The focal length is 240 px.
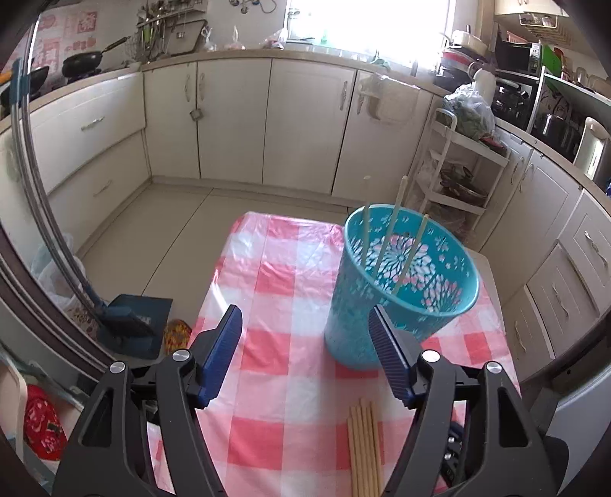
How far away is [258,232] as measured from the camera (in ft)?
1.326

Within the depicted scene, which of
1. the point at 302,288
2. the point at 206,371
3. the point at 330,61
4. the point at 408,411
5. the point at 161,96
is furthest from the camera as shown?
the point at 161,96

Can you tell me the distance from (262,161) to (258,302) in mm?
984

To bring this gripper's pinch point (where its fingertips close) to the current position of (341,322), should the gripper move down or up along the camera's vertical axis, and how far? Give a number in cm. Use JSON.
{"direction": "down", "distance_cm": 3.6}

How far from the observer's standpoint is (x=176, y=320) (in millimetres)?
599

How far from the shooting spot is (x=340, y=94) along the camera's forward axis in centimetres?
86.3

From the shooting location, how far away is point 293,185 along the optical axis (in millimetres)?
1219

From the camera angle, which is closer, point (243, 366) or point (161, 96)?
point (243, 366)

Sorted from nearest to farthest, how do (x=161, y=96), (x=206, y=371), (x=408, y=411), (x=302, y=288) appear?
(x=206, y=371)
(x=408, y=411)
(x=302, y=288)
(x=161, y=96)

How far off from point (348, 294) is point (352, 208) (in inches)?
45.49

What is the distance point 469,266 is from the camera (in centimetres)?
18.5

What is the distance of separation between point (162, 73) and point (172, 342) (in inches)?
47.82

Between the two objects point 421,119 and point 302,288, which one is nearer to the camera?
point 302,288

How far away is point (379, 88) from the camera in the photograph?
0.731 metres

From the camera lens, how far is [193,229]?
101.9 cm

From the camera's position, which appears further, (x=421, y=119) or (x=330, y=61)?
(x=421, y=119)

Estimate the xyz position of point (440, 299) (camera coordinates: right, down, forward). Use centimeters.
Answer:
(14.7, 5.5, 21.9)

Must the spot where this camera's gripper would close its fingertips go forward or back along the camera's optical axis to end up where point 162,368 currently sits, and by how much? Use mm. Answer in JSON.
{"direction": "back", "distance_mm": 68}

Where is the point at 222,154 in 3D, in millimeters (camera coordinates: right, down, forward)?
(-424, -491, 1111)

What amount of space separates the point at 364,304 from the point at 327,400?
5.41 inches

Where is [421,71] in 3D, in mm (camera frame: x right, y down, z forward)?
(793, -1193, 1097)

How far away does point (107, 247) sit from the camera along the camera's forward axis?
2.783ft

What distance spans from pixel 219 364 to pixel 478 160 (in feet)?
4.422

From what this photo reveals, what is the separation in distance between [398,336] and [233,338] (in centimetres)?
7.3

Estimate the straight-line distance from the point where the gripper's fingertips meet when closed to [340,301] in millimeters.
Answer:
84

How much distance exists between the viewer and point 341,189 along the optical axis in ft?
3.936

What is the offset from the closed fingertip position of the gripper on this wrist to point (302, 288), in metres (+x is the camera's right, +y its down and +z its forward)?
(-0.001, 0.023, 0.203)
